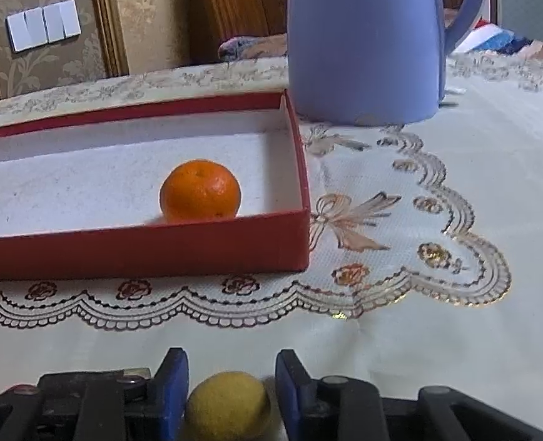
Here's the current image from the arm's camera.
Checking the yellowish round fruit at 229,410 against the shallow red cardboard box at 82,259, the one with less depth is the yellowish round fruit.
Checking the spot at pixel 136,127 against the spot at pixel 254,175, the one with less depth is the spot at pixel 254,175.
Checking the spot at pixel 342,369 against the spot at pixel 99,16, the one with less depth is the spot at pixel 342,369.
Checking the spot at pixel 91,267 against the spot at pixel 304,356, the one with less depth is the spot at pixel 304,356.
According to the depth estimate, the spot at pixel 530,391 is 5.9 inches from the camera.
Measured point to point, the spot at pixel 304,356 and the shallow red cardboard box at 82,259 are 4.7 inches apart.
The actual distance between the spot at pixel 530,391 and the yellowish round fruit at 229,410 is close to 4.6 inches.
